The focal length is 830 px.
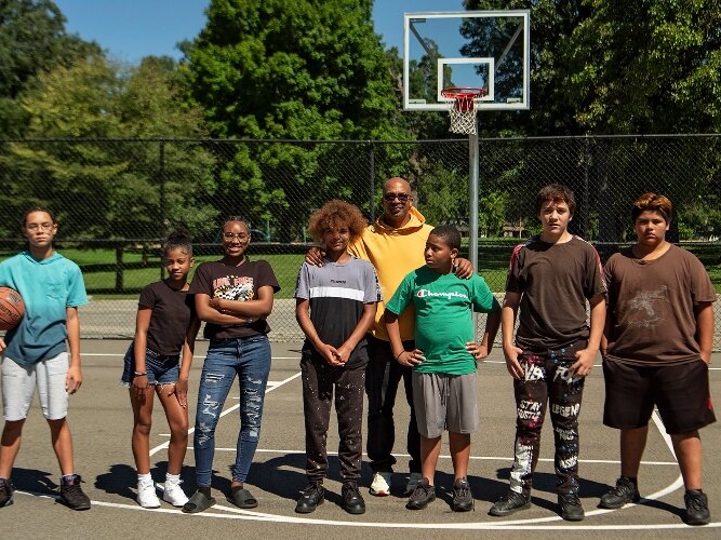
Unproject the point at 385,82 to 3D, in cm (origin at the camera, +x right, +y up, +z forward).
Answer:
(107, 811, 3579)

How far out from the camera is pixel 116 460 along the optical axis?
20.5 feet

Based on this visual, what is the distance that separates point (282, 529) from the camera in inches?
188

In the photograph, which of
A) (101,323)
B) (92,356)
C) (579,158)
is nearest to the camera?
(92,356)

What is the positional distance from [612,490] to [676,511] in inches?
15.1

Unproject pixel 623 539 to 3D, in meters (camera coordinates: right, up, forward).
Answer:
(1.45, -1.49, 4.59)

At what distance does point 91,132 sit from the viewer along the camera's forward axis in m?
21.4

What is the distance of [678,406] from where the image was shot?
16.1 ft

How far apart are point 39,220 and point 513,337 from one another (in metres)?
3.14

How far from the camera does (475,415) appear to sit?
5064 mm

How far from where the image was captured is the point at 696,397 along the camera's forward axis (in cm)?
490

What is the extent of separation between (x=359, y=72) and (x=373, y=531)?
31505 millimetres

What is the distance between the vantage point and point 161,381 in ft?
16.9

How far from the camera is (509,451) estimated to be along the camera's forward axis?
6.54 meters

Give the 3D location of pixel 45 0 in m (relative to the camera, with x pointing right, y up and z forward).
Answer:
(-17.15, 14.70, 45.00)

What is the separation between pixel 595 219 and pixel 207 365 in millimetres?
15194

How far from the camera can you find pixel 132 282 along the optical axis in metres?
24.4

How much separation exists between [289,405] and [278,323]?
20.6 ft

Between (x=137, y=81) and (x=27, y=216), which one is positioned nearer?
(x=27, y=216)

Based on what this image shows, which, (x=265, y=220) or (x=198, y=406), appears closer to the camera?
(x=198, y=406)

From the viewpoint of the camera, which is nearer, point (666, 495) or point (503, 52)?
point (666, 495)

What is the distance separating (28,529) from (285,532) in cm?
147

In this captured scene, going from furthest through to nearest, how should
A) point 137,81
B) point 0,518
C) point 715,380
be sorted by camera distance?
point 137,81, point 715,380, point 0,518
